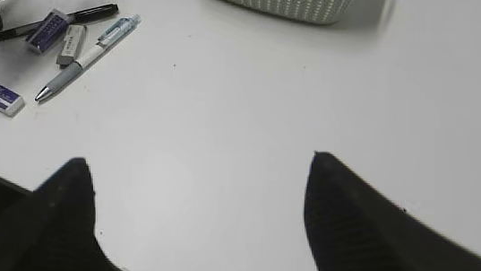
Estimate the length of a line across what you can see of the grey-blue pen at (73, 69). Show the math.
Real size ~ 14.3 cm
Edges: (36, 101), (136, 15)
Apparent size = sqrt((136 - 36)**2 + (101 - 15)**2) = 132 px
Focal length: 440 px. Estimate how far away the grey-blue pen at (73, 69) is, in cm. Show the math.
Depth = focal length * real size / apparent size = 440 * 14.3 / 132 = 47.7 cm
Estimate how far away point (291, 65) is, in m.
0.449
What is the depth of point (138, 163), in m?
0.376
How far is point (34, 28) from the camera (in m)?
0.471
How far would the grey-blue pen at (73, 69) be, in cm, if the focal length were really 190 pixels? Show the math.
Depth = focal length * real size / apparent size = 190 * 14.3 / 132 = 20.6 cm
